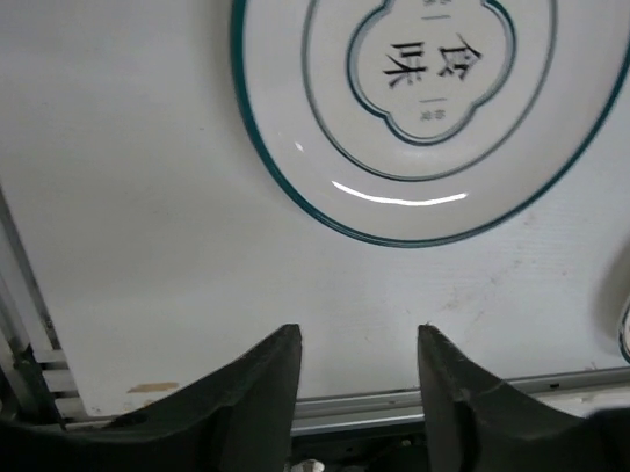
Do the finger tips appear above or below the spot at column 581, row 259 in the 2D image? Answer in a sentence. In the 2D image, the finger tips are below the spot at column 581, row 259.
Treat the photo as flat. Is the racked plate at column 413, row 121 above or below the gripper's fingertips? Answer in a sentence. In the photo, the racked plate at column 413, row 121 is above the gripper's fingertips.
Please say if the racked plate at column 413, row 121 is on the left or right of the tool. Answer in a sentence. To center on the racked plate at column 413, row 121, the arm must translate right.
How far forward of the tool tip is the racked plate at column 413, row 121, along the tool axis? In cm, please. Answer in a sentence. Measured along the approach axis, the fingertips are short of the racked plate at column 413, row 121 by 11.6cm.
